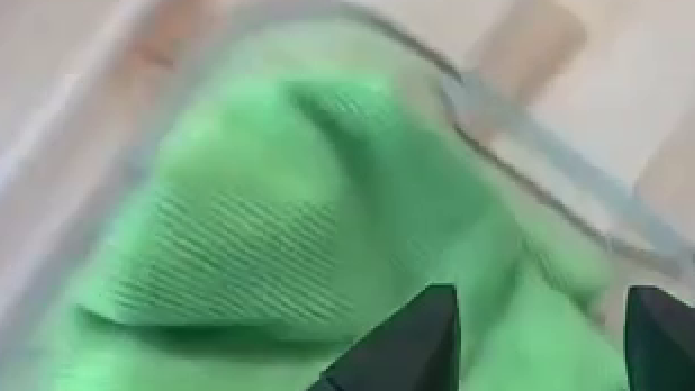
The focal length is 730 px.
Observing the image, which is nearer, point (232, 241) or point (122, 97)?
point (232, 241)

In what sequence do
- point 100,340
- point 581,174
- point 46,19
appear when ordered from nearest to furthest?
1. point 100,340
2. point 46,19
3. point 581,174

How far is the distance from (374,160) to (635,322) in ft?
0.324

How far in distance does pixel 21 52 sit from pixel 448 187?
0.142 meters

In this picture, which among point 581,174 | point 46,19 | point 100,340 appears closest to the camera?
point 100,340

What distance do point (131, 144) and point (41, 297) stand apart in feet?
0.183

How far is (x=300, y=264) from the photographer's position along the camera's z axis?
17.8 cm

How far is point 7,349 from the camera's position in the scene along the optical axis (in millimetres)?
251

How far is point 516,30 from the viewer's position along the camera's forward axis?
261 millimetres

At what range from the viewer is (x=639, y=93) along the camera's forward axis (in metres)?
0.268

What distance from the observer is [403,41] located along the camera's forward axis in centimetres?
25.7

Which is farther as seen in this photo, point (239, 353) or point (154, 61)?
point (154, 61)

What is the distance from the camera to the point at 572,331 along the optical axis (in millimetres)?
203

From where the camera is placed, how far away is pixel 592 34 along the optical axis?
264mm

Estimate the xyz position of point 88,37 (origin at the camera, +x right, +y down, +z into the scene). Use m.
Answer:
(-0.079, -0.050, 0.246)

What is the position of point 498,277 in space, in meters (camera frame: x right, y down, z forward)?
(0.042, 0.023, 0.200)

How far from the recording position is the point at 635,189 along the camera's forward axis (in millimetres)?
270

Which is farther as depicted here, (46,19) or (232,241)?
(46,19)

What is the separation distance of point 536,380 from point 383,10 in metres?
0.136

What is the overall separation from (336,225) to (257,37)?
0.096 m

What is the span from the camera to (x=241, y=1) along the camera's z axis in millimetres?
250

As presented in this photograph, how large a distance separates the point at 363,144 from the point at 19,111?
12.2 cm

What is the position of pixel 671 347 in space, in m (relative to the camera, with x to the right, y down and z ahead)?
(0.038, 0.018, 0.081)
